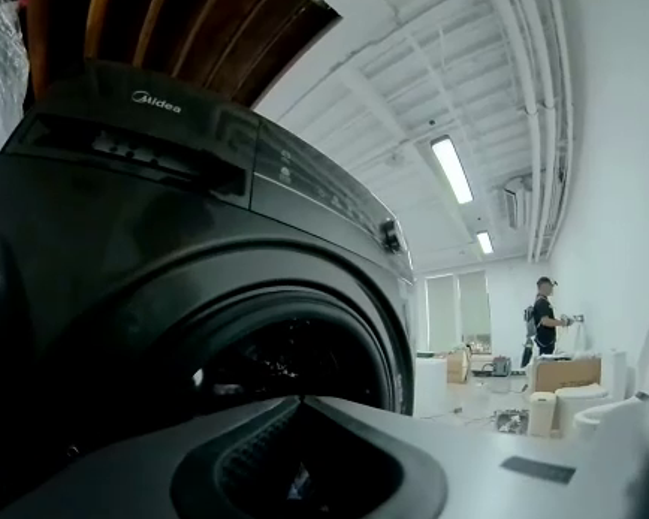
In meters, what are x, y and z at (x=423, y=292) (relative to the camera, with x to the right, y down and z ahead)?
(2.732, 0.851, 5.974)

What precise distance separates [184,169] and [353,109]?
2.318m

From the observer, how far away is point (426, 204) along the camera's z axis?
11.151 feet

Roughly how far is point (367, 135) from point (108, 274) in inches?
102.89

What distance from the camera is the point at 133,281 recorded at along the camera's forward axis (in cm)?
11.2

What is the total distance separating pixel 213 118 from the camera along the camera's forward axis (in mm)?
184

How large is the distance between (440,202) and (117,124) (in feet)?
12.503

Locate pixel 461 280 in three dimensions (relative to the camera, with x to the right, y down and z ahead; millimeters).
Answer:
(3591, 472, 5550)

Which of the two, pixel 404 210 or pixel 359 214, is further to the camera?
pixel 404 210

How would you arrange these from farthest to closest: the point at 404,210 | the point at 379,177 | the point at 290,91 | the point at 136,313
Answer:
the point at 404,210 → the point at 379,177 → the point at 290,91 → the point at 136,313

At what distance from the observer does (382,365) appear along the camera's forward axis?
1.005ft

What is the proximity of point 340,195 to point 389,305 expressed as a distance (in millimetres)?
172

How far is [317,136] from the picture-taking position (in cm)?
231.9

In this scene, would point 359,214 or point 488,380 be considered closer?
point 359,214

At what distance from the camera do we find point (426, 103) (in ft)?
6.175

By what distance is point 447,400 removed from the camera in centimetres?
283.1

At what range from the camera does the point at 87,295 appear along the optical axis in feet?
0.292

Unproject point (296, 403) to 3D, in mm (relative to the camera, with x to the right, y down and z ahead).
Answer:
(-12, 67, 93)

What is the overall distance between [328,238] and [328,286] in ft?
0.173

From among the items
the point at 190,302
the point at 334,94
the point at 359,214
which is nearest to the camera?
the point at 190,302

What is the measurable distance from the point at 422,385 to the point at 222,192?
3.189 metres

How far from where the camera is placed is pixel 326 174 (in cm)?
28.5

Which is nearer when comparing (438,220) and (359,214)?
(359,214)
